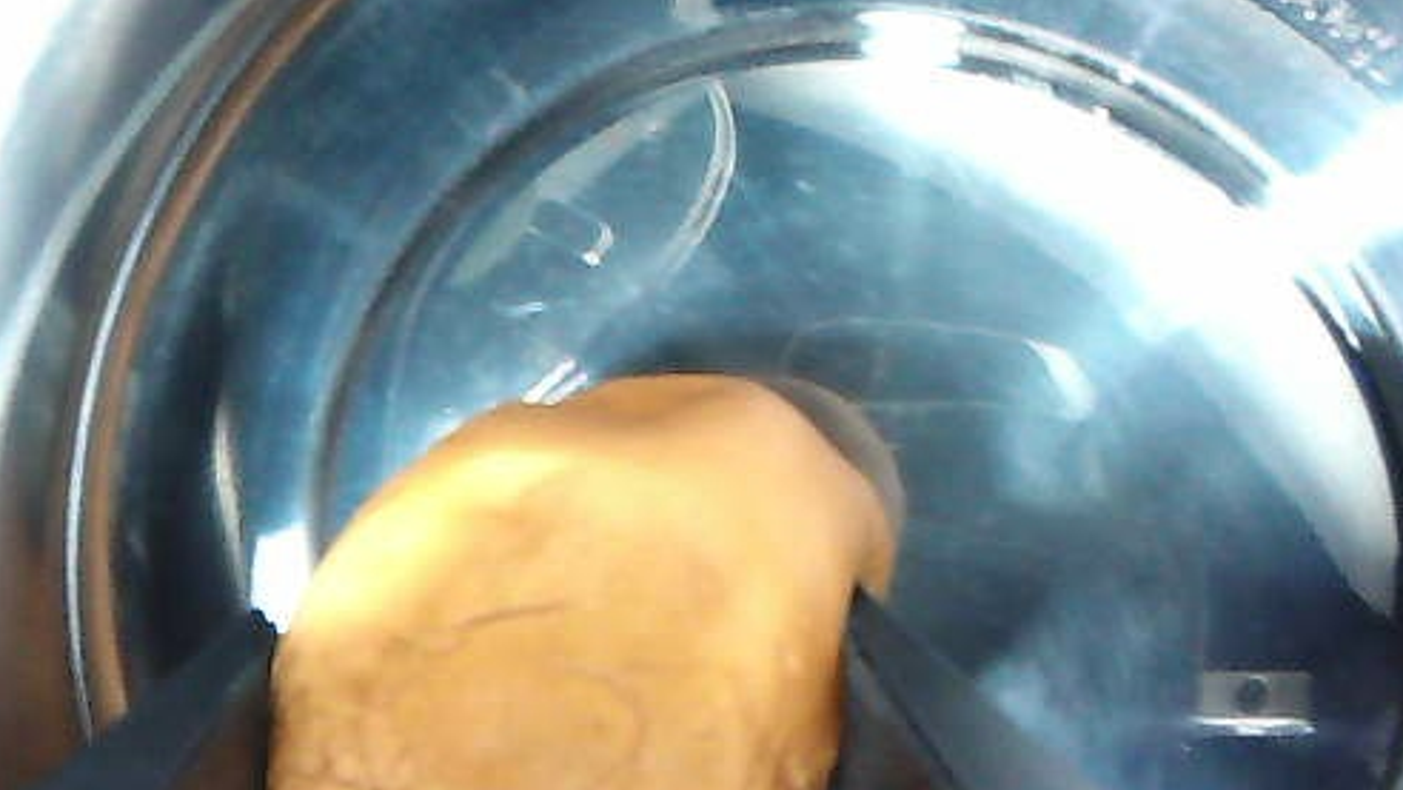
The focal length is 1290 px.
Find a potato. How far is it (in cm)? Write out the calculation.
Location: (560, 677)
Opposite edges: (274, 672), (837, 742)
Size in pixels = sqrt((837 - 274)**2 + (742 - 672)**2) = 567 px
Real size ~ 4.7 cm
Distance from the camera = focal length * real size / size in pixels = 1290 * 4.7 / 567 = 10.7 cm
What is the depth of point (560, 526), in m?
0.105
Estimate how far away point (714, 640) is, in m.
0.101
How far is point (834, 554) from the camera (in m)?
0.113
